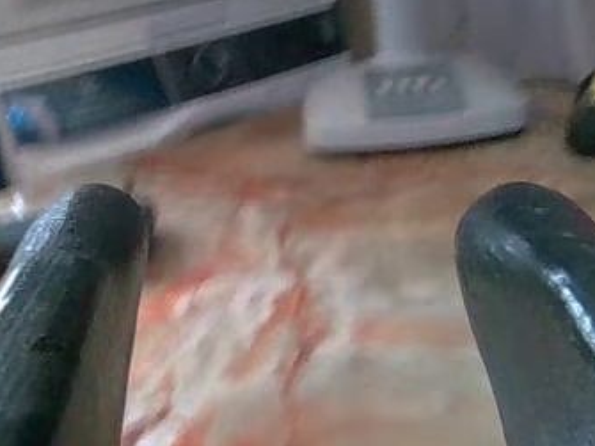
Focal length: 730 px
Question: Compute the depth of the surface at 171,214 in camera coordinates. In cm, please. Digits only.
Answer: 67.2

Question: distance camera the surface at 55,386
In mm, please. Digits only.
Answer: 63

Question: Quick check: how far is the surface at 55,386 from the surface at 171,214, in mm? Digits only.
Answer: 617

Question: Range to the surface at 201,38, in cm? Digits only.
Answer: 100.8

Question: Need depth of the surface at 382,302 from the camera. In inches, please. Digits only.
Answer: 19.0

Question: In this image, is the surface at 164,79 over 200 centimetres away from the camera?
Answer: No

